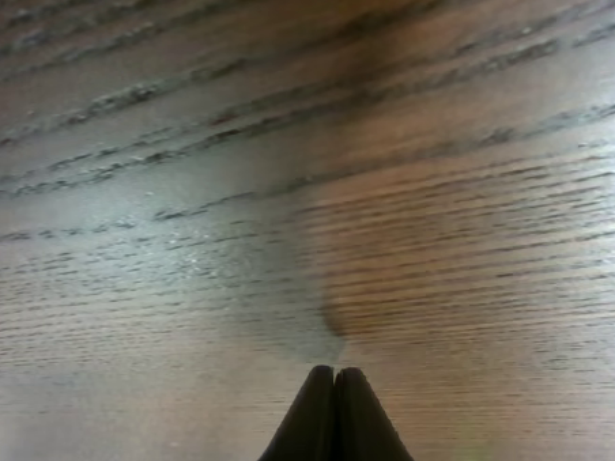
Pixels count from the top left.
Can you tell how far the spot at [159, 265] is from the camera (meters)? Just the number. 0.09
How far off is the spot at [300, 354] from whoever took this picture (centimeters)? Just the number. 10
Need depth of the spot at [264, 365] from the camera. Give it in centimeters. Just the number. 11
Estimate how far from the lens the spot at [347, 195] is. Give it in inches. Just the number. 3
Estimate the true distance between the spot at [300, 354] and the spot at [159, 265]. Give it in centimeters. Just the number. 4
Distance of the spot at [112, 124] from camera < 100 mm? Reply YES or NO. YES.
